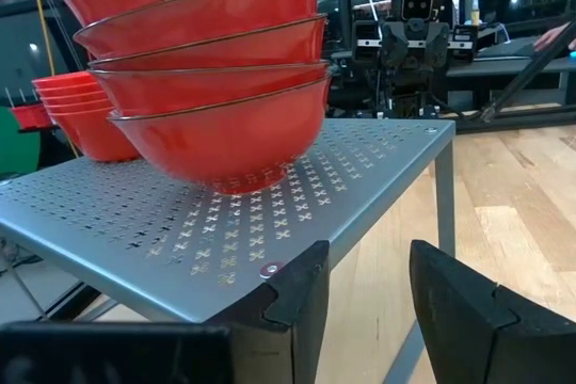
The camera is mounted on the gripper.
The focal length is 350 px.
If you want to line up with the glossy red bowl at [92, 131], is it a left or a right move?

left

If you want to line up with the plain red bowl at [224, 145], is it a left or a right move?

left

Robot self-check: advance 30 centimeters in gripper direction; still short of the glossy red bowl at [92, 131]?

no

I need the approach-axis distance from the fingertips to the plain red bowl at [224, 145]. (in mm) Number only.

74

